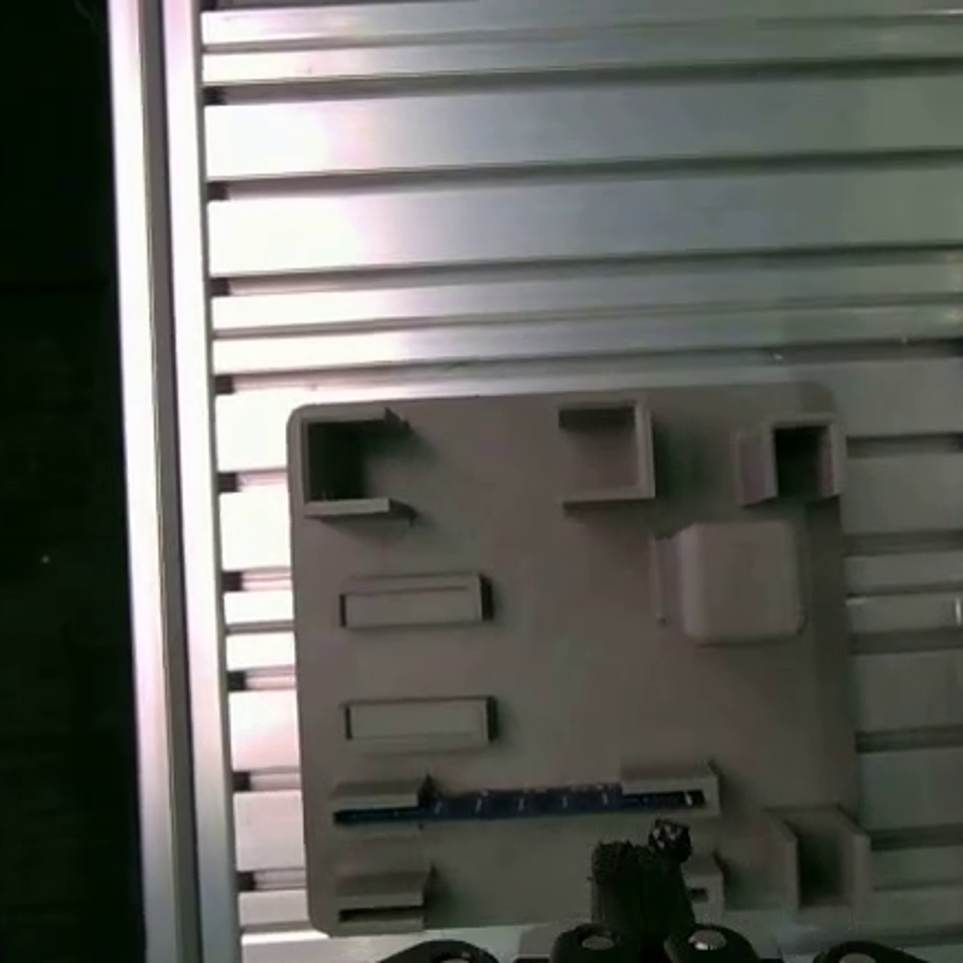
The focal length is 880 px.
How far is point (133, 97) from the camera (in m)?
0.353
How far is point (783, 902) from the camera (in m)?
0.307
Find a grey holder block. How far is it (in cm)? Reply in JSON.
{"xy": [788, 456], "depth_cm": 33.6}
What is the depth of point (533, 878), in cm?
34.0
